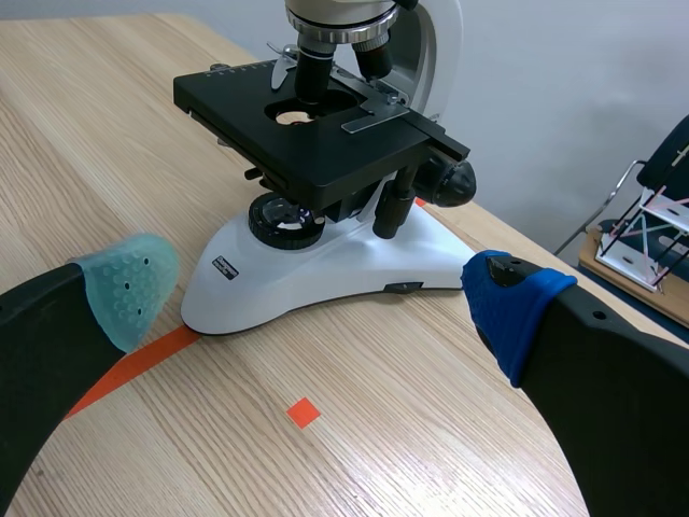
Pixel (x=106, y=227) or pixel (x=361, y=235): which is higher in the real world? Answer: It's pixel (x=361, y=235).
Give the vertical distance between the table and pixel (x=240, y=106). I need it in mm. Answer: It's 186 mm up.
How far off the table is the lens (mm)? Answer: The camera is at 320 mm.
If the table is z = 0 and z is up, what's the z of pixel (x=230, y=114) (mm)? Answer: It's 185 mm up.
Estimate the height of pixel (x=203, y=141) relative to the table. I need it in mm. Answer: It's 0 mm up.
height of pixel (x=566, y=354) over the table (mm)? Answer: It's 258 mm up.
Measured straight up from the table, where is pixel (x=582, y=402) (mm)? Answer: It's 255 mm up.
